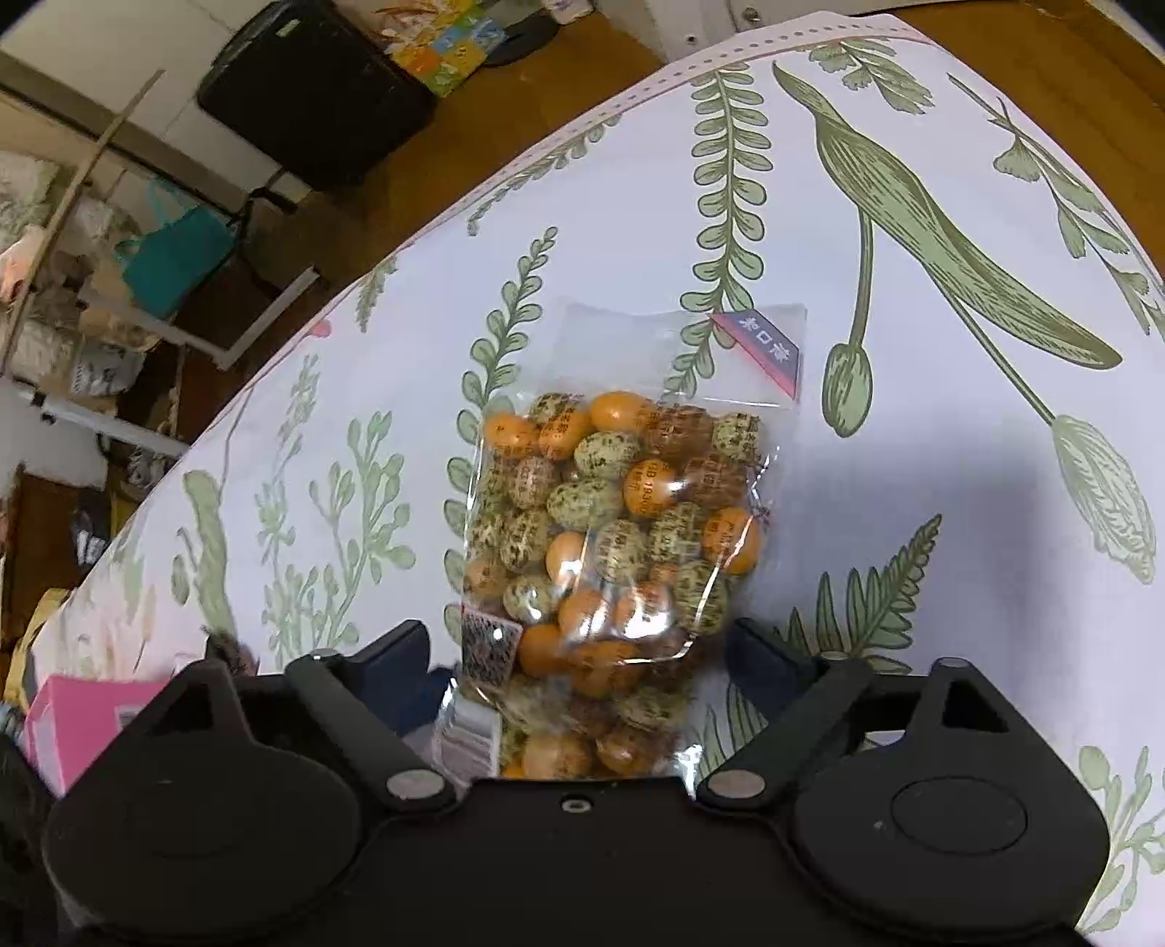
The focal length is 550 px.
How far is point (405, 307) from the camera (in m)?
0.25
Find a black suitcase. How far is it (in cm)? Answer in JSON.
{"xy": [301, 84], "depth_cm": 82.6}
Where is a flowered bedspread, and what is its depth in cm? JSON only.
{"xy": [973, 491], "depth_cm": 11.6}
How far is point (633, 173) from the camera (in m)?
0.20
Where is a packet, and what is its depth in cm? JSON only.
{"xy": [620, 521], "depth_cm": 13.5}
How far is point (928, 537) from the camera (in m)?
0.12
